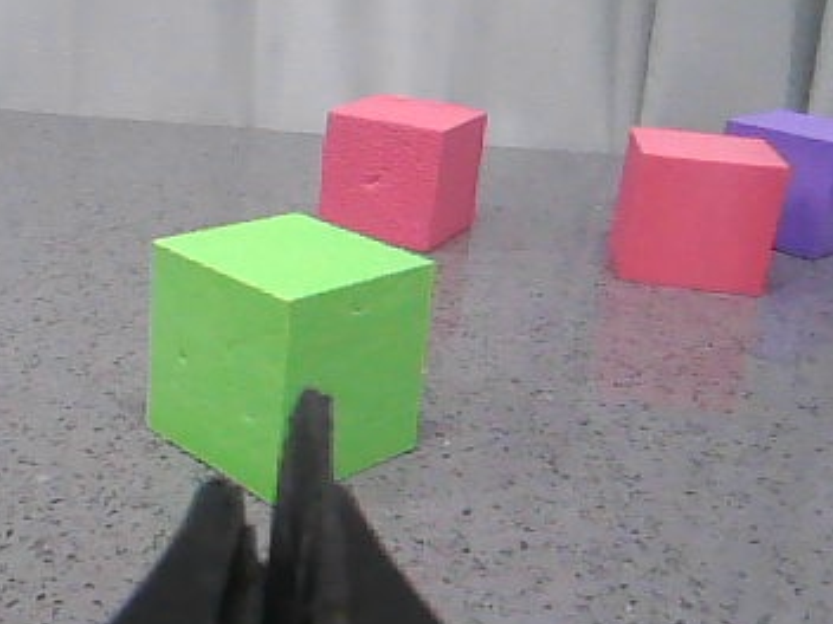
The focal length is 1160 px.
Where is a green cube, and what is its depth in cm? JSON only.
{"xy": [275, 306], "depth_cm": 30.4}
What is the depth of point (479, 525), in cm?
32.0
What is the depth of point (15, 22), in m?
0.766
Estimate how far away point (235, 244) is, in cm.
34.2
